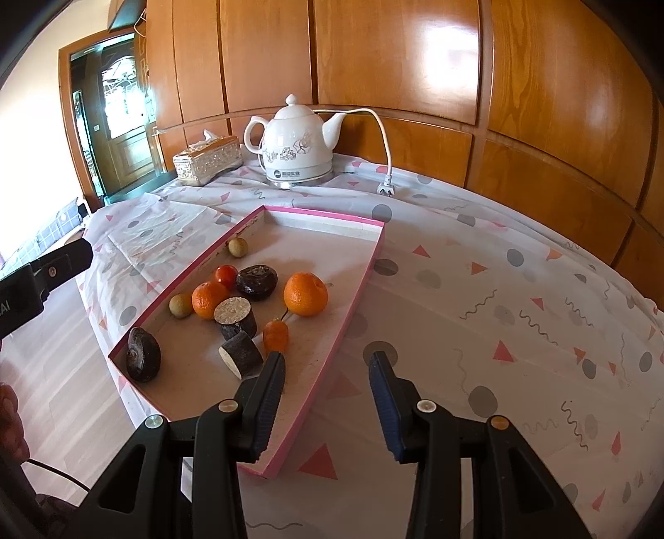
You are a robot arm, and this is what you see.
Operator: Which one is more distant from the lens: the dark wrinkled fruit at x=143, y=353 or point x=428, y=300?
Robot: Point x=428, y=300.
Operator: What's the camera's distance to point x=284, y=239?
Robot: 0.342 meters.
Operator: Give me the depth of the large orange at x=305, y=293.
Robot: 0.219 meters.
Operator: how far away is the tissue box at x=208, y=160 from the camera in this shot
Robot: 0.557 meters.
